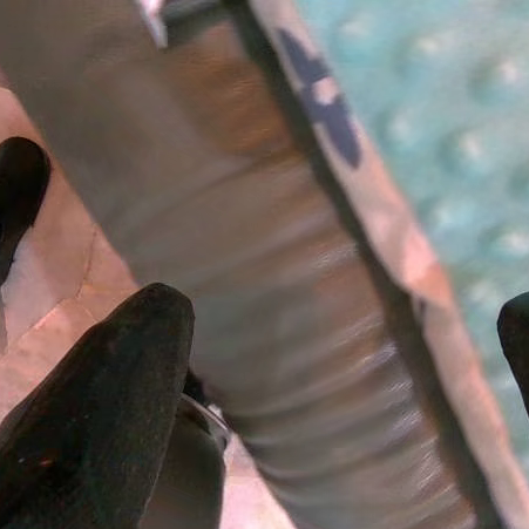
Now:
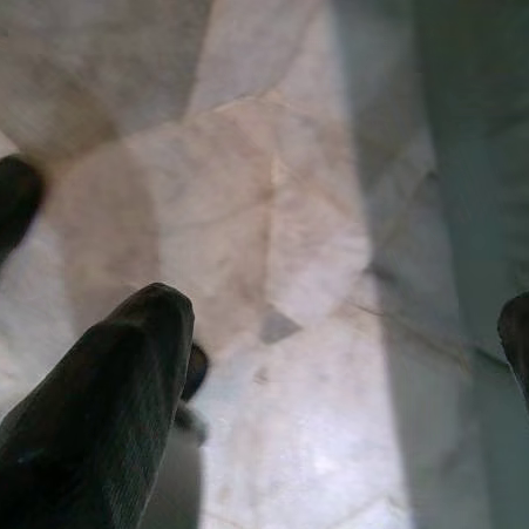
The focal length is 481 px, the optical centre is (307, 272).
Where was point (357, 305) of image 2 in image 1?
hidden
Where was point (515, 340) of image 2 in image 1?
on the gripper
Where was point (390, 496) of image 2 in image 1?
out of view
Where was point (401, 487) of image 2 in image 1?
out of view
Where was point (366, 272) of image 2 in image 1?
hidden
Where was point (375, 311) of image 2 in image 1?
hidden
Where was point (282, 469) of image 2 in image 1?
out of view
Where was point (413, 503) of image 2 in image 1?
out of view
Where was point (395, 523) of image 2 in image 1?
out of view
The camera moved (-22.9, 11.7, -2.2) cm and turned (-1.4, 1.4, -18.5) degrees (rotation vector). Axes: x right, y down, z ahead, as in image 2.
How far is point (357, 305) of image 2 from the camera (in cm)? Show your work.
Match in image 1: hidden, so can't triangulate
Depth by eye ~ 68.8 cm
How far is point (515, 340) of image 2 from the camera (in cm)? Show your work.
Match in image 1: it moves with the camera, so can't triangulate
Depth by eye ~ 9.6 cm
